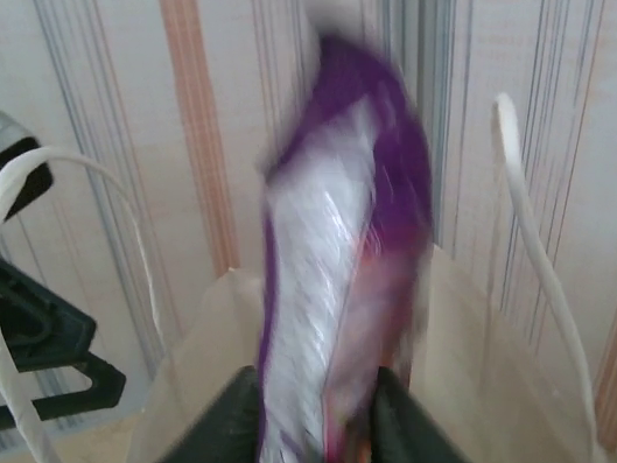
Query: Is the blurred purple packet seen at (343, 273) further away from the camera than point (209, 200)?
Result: no
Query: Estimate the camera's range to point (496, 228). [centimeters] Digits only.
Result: 49.9
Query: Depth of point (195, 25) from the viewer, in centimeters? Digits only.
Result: 44.9
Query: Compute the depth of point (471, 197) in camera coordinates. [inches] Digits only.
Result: 20.7
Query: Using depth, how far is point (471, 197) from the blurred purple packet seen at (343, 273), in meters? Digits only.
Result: 0.491
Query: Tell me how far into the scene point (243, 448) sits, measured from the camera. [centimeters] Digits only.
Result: 7.1
